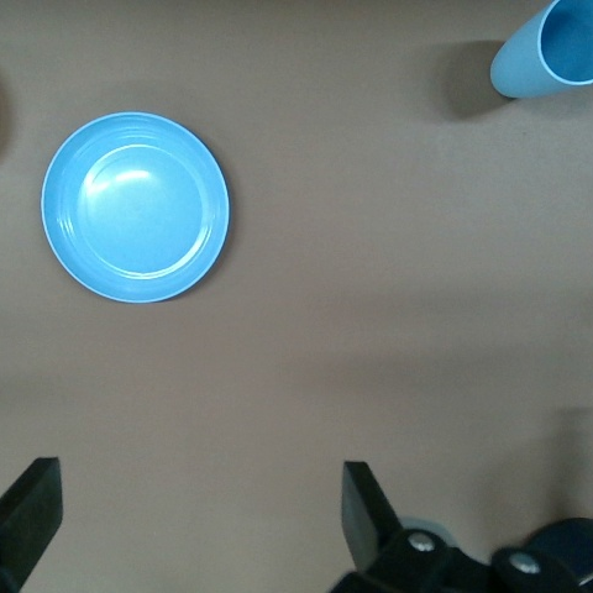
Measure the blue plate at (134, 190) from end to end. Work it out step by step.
Real size ≈ 20.0 cm
Opposite edges: (135, 113), (135, 302)
Size in the image = 302 − 113 = 189 px
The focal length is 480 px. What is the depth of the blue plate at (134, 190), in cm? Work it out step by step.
Depth = focal length × real size / size in the image = 480 × 20.0 / 189 = 50.8 cm
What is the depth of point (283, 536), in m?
0.604
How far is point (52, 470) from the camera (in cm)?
14.4
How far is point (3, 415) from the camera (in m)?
0.577
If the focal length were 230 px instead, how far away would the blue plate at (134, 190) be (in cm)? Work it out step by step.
Depth = focal length × real size / size in the image = 230 × 20.0 / 189 = 24.3 cm
